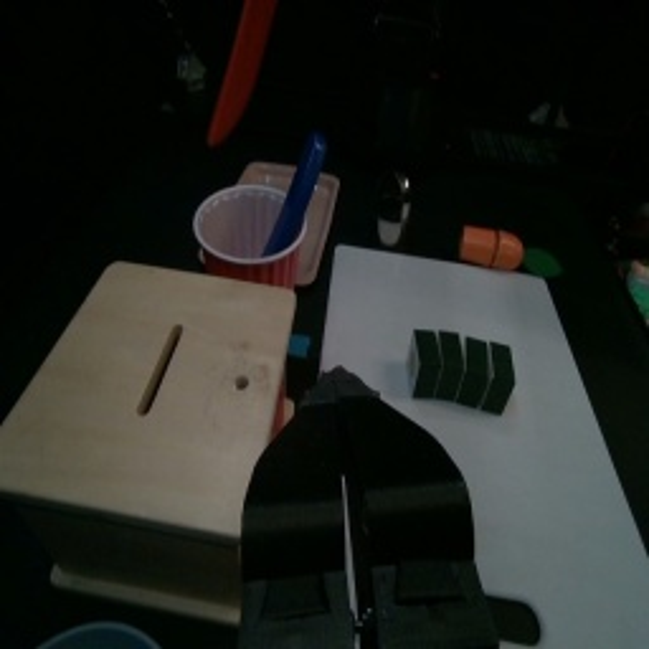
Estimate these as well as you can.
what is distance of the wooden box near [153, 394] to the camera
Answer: 25.1 centimetres
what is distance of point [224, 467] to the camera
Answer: 21.3 centimetres
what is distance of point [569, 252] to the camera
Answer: 56.5 centimetres
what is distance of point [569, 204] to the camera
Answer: 65.1 centimetres
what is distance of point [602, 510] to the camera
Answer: 32.3 centimetres
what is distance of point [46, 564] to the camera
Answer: 28.3 centimetres
